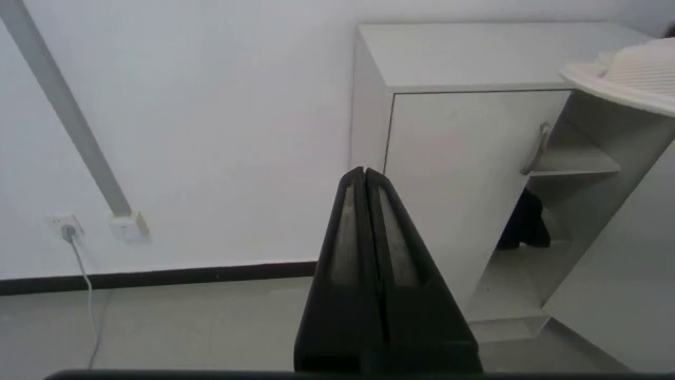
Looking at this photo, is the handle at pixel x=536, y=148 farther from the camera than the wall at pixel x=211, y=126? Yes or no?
no
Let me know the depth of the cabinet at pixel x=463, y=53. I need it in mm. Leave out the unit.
508
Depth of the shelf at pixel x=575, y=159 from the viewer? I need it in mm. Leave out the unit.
657
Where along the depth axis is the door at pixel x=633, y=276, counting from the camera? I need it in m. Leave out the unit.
0.687
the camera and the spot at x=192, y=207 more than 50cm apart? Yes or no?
yes
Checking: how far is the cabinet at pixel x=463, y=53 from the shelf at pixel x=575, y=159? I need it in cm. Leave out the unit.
33.9
